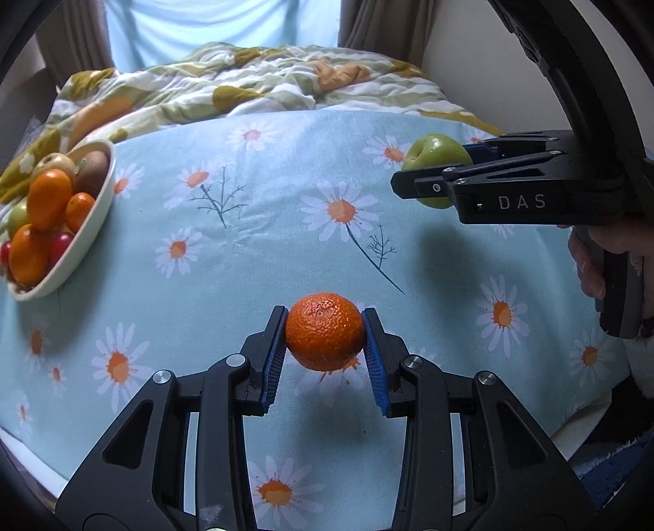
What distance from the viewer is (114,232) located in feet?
0.546

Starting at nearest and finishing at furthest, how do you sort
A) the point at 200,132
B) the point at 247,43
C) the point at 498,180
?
the point at 498,180
the point at 200,132
the point at 247,43

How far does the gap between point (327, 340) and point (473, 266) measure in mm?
148

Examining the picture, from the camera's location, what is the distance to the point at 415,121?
279 millimetres

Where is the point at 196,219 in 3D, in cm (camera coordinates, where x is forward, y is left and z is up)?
(18.0, 10.1, 2.4)

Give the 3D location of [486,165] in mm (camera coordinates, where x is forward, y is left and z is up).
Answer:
(102, -80, 42)

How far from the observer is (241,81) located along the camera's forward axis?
2.221ft

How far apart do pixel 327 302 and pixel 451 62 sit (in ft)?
4.005

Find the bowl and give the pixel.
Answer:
(88, 229)

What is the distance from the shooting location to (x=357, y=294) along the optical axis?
0.161 metres

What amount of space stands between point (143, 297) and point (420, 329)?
195mm

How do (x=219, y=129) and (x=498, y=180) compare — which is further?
(x=219, y=129)

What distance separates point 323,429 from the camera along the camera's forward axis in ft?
0.385

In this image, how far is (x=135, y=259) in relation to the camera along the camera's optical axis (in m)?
0.157

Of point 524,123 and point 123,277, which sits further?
point 524,123

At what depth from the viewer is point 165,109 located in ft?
1.672

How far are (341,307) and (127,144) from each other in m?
0.329

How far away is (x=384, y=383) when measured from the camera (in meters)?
0.070
